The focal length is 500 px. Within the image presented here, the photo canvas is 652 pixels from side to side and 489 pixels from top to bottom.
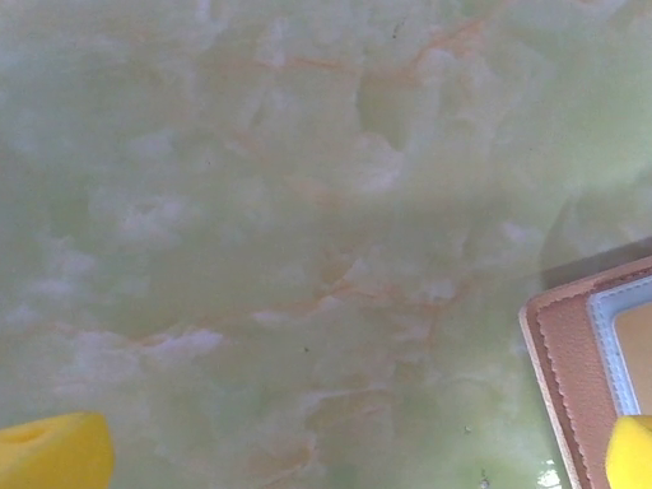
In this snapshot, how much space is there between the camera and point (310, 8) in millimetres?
125

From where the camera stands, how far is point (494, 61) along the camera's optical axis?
12.4 cm

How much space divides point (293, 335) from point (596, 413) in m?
0.076

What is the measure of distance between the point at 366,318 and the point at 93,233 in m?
0.069

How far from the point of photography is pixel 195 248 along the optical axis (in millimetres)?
122

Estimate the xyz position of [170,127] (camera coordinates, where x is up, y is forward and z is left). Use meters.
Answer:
(0.028, 0.124, 0.038)

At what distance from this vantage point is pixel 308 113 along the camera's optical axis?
0.406 ft

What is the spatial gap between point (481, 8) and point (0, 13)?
0.390ft

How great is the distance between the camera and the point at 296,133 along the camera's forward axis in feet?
0.406

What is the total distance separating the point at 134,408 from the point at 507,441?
9.0cm

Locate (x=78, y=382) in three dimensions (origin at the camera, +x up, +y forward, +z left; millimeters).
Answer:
(-33, 121, 59)

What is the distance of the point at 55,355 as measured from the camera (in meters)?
0.122

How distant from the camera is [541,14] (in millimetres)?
124

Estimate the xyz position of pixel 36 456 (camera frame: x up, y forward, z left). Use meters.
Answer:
(-0.032, 0.076, 0.043)

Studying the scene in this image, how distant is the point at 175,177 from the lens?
12.3 cm

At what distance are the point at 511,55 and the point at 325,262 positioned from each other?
0.070 metres

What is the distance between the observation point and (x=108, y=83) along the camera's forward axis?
12.5cm

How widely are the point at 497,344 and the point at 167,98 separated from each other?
0.101m
